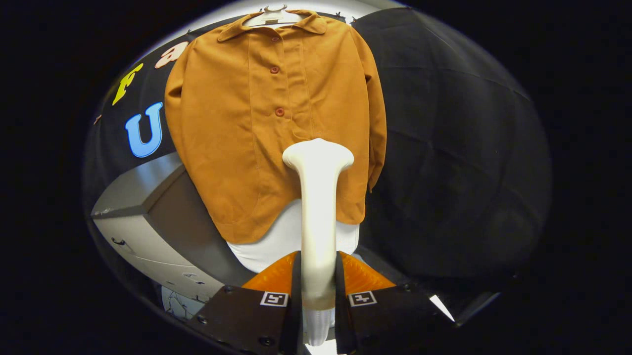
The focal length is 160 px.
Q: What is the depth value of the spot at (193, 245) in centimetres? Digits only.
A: 19.4
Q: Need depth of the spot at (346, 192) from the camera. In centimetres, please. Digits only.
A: 35.2
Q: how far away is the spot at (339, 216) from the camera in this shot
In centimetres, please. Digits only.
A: 36.2
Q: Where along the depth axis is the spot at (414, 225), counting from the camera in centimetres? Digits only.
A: 65.3
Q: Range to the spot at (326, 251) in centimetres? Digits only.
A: 11.6
